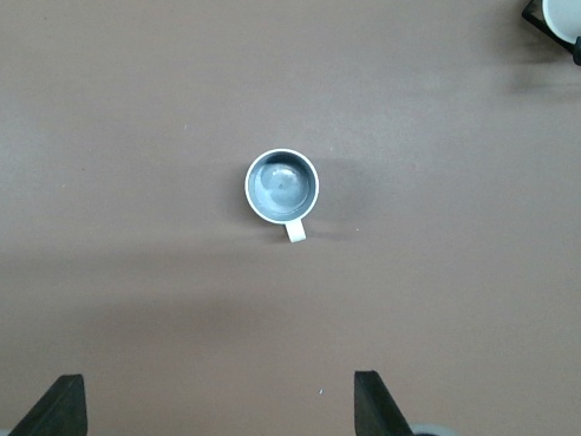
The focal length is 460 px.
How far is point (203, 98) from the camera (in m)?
0.613
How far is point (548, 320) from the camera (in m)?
0.597
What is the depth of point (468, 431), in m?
0.614
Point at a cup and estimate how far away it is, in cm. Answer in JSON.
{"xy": [281, 184], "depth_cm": 60.4}
